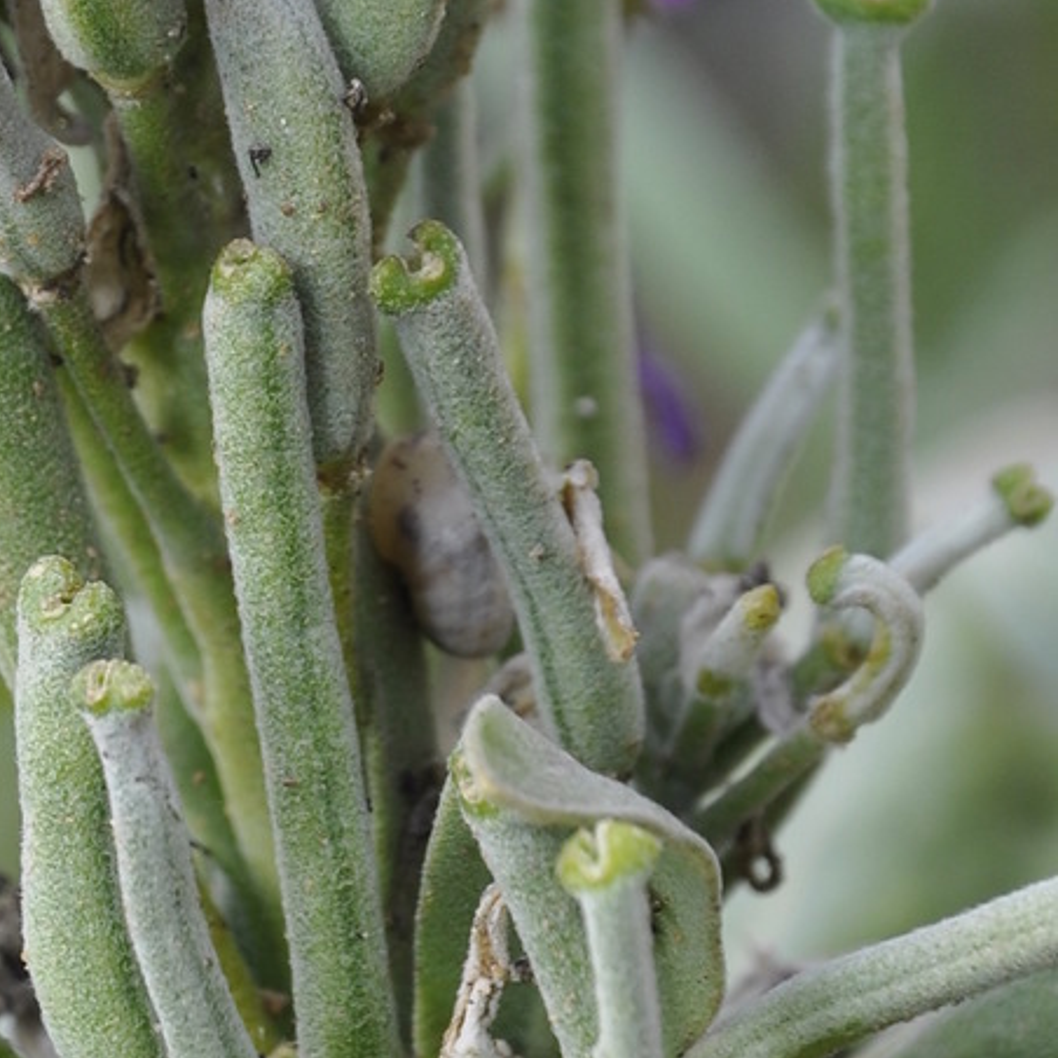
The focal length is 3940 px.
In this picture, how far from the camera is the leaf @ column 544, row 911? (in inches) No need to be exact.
5 inches
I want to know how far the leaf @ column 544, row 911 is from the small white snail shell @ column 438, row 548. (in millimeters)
20 millimeters
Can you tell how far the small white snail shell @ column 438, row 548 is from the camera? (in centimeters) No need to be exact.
14 centimeters
